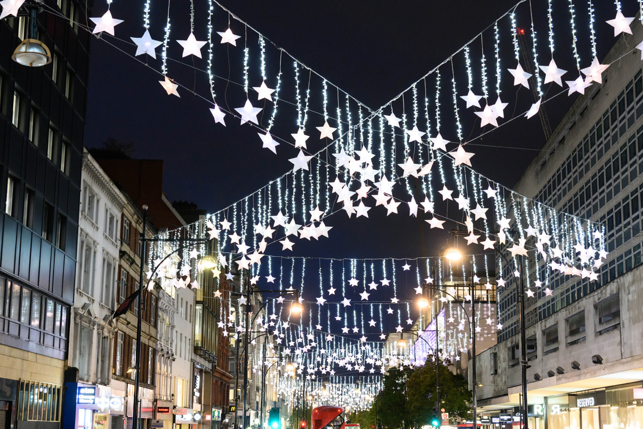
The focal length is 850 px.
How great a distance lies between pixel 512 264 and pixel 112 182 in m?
39.6

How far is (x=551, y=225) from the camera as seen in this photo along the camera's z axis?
56.1m

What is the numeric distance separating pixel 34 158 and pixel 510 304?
167ft

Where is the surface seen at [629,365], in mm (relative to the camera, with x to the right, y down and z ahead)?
(12359, 6029, 33777)

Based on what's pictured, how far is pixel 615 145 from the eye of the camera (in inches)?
1796

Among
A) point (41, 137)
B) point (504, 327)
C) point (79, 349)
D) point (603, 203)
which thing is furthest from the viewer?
point (504, 327)

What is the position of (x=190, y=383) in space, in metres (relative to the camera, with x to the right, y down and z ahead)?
(-10.23, 13.23, 66.72)

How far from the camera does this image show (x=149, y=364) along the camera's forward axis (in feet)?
168

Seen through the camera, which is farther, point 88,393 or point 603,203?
point 603,203

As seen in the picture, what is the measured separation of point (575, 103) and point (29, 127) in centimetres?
3552

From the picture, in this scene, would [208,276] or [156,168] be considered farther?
[208,276]

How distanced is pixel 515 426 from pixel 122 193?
33663 millimetres

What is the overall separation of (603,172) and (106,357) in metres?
28.6

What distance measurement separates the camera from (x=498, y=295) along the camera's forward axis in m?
78.8

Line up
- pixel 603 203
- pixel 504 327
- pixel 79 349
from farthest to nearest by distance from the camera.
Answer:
pixel 504 327 → pixel 603 203 → pixel 79 349

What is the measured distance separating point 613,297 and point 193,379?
3790 centimetres

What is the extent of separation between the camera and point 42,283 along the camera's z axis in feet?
101

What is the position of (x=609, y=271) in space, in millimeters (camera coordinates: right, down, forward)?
(15824, 3160, 46456)

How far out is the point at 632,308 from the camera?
36.6 m

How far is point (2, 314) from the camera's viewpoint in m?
27.2

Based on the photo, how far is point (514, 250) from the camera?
88.5ft

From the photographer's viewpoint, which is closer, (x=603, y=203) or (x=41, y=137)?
(x=41, y=137)

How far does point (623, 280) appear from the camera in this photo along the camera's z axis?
38197 millimetres
